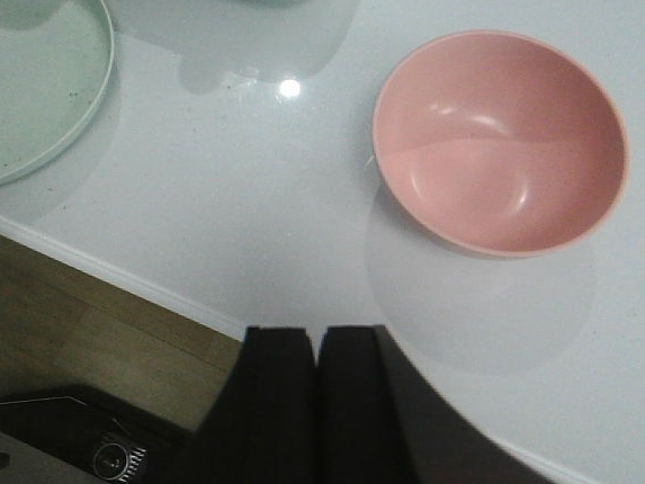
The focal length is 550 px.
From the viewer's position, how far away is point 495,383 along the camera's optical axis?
31.3 centimetres

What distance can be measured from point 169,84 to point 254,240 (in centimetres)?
12.3

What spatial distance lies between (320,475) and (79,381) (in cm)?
110.6

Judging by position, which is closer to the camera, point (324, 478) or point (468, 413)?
point (324, 478)

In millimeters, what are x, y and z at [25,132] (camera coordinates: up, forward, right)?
(68, 338, -184)

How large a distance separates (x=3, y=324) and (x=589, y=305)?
1092 millimetres

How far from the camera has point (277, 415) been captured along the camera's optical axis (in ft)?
0.274

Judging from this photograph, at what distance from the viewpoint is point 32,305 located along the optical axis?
1.099 metres

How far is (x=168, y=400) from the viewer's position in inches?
41.36

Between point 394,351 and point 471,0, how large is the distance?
1.201 feet

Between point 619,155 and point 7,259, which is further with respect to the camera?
point 7,259

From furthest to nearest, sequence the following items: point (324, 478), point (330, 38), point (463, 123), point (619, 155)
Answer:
point (330, 38)
point (463, 123)
point (619, 155)
point (324, 478)

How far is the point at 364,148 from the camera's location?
0.357m

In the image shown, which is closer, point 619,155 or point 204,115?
point 619,155

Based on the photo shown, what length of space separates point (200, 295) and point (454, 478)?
0.266 metres

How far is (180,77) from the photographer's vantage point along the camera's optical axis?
363mm

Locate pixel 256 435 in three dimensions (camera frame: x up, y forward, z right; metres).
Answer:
(-0.027, 0.079, -0.009)

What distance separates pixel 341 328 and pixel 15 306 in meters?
1.166

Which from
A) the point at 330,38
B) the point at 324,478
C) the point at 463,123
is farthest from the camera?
the point at 330,38

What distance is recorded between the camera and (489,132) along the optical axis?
1.127 ft

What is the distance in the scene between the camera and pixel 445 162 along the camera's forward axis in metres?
0.340

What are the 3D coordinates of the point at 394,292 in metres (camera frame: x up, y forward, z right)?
(-0.029, 0.327, 0.042)

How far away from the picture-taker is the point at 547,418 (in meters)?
0.309
